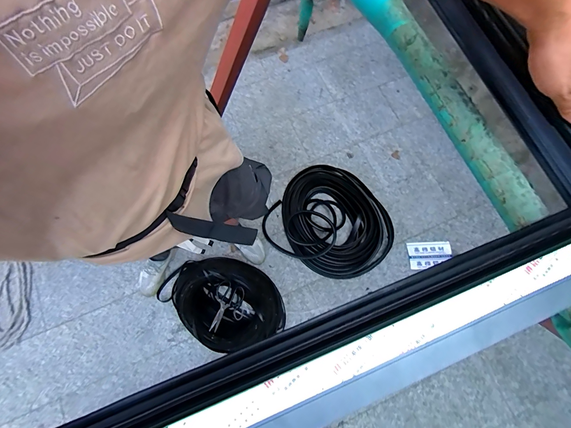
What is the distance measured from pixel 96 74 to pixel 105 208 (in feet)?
0.506

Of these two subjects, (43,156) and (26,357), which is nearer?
(43,156)

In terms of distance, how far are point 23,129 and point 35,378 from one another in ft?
5.305

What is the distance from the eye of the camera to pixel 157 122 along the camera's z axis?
28.5 centimetres

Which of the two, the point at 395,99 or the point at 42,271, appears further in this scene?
the point at 395,99

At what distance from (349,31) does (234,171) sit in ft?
5.288

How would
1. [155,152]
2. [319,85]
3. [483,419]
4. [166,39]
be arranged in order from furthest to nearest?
[319,85] > [483,419] > [155,152] > [166,39]

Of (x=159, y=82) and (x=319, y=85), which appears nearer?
(x=159, y=82)

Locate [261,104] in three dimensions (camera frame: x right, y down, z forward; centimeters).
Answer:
(-13.7, -62.2, 164.9)

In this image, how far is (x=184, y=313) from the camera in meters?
1.233

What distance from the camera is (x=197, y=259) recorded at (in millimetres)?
1363

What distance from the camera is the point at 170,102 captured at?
279 millimetres

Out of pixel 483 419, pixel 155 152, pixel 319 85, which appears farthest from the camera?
pixel 319 85

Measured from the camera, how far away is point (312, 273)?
140.1 centimetres

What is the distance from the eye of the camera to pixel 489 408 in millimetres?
1300

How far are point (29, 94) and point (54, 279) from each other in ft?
5.155

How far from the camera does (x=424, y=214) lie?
4.973 feet

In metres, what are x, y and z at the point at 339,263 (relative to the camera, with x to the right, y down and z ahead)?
(0.256, 0.232, 1.369)

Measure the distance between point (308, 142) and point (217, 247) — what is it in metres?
0.741

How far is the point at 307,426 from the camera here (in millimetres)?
239

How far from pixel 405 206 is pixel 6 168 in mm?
1547

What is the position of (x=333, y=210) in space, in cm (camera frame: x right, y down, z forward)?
(24.4, -1.8, 146.2)

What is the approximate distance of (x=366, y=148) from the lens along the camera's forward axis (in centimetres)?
159.2
